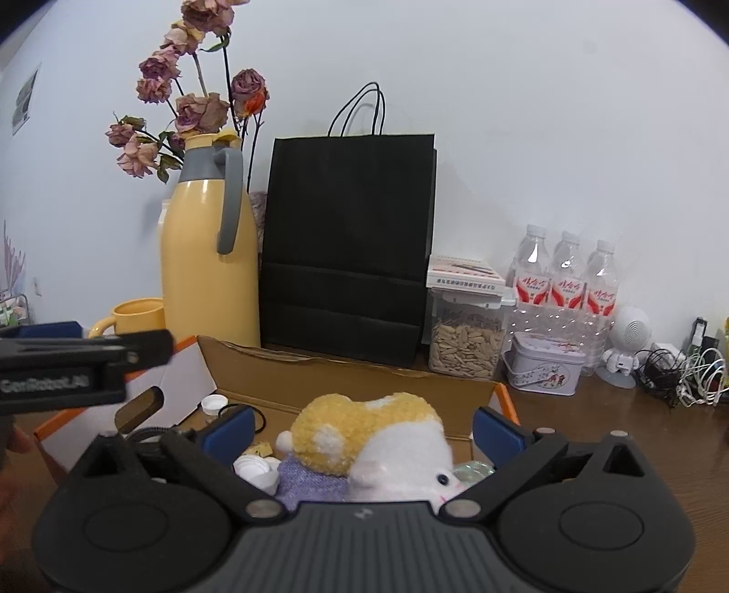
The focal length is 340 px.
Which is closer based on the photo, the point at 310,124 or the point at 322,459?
the point at 322,459

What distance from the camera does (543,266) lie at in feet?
1.560

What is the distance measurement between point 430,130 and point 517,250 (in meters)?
0.246

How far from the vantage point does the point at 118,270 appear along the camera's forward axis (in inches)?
29.99

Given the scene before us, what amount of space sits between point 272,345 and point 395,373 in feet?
0.948

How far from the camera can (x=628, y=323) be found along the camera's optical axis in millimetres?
427

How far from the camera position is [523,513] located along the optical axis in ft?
0.168

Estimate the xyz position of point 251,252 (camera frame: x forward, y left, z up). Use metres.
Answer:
(0.417, 0.148, 0.099)

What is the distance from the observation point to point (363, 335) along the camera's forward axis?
0.492 metres

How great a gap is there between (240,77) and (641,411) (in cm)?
75.5

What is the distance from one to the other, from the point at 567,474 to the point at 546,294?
18.13 inches

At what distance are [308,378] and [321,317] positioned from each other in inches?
7.17

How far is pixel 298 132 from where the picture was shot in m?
0.538

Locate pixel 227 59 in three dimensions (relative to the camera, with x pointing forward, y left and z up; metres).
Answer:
(0.499, 0.290, 0.566)

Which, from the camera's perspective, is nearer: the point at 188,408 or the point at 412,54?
the point at 188,408

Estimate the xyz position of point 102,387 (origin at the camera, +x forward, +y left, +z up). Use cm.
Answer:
(9.6, 9.6, -2.1)

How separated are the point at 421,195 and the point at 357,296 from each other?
167 mm

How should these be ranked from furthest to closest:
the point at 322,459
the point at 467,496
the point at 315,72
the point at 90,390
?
the point at 315,72 > the point at 322,459 > the point at 90,390 > the point at 467,496

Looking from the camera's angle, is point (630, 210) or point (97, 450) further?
point (630, 210)

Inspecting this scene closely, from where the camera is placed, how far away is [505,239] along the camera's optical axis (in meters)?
0.510

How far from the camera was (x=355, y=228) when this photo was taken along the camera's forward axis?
1.505ft

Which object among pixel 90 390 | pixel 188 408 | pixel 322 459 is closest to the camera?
pixel 90 390

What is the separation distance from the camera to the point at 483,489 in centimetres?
6.2
